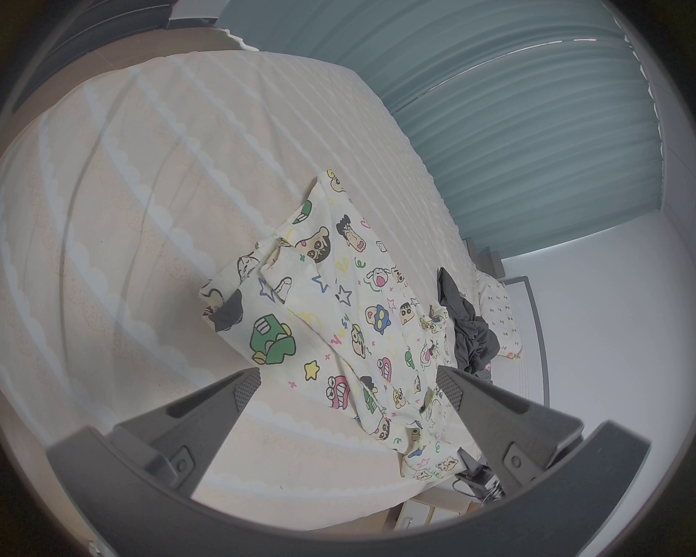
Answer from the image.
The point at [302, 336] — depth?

18.3 centimetres

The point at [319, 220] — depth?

22.5 centimetres

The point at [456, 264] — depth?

85.6 centimetres

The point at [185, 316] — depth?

12.1 centimetres

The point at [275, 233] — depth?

19.9 centimetres

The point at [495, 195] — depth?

117.6 centimetres

